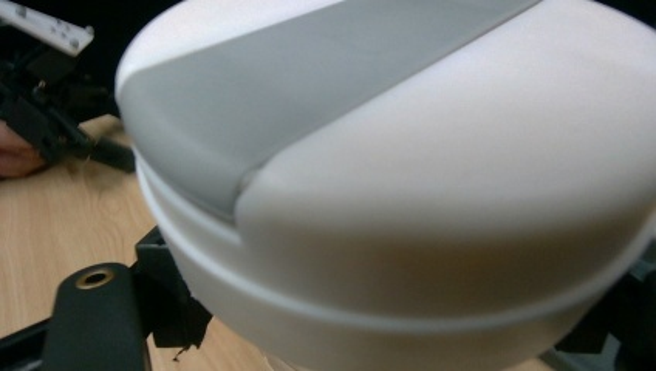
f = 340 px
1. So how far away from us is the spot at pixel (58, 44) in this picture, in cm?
It's 27.4 cm away.
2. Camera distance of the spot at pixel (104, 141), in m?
I'd say 0.302 m.
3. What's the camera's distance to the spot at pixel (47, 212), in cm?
Roughly 29.4 cm.
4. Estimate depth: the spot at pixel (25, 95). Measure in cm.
27.3 cm or so.
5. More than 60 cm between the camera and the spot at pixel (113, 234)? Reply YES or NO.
NO
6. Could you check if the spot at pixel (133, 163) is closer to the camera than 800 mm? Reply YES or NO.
YES
